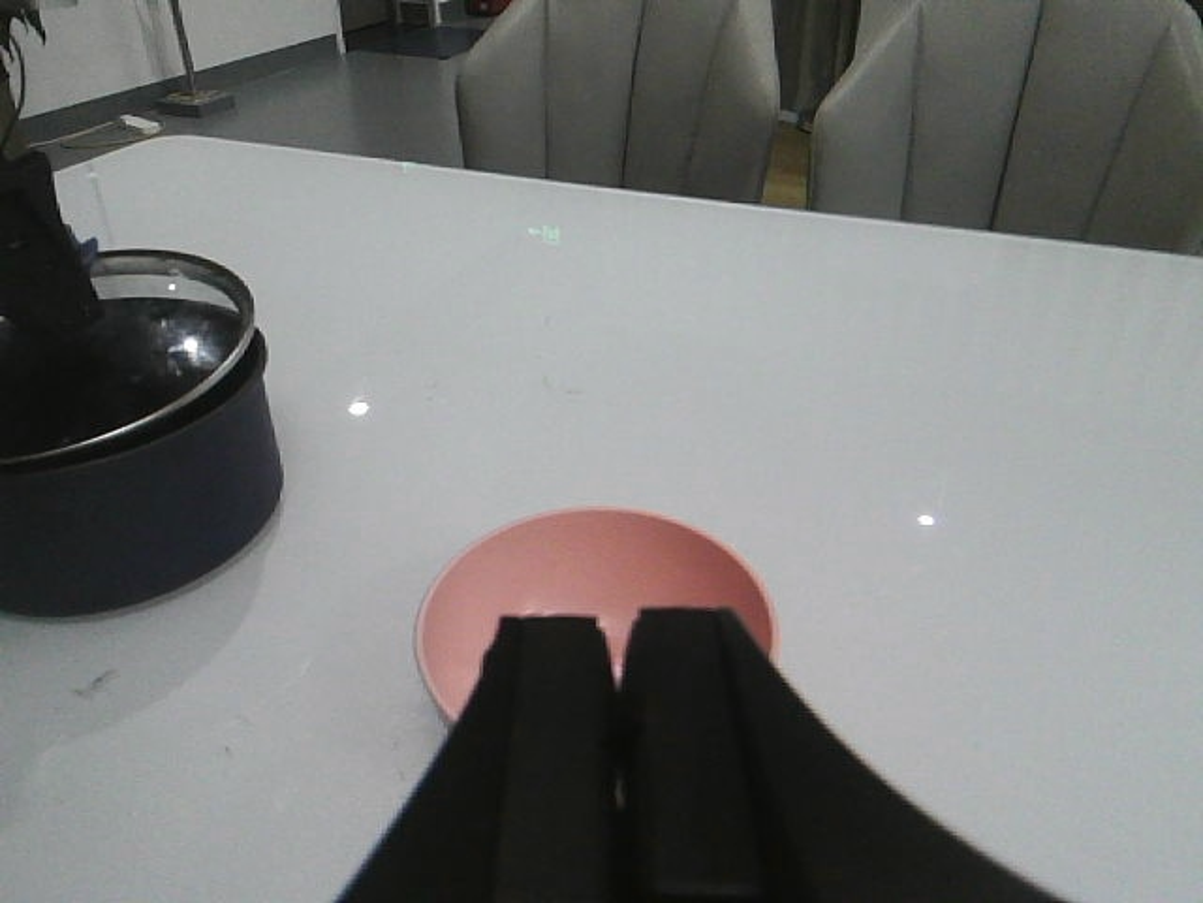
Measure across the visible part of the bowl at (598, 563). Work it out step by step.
Physical span ≈ 13.3 cm
Edge pixels: (416, 633), (747, 566)
Span in the image = √((747 - 416)² + (633 - 566)²) = 338 px
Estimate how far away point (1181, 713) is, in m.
0.384
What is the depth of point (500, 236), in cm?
83.5
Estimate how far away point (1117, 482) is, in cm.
52.0
